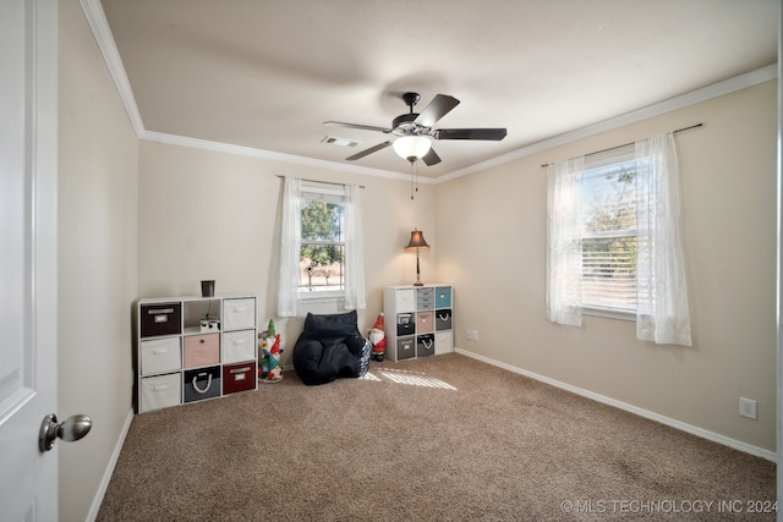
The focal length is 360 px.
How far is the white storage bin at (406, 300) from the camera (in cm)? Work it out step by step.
Endpoints: (405, 288), (405, 312)
Actual size ≈ 32.0 cm
Size in pixels = 312 - 288 = 24 px
Depth = focal length · actual size / size in pixels = 360 · 32.0 / 24 = 480.0 cm
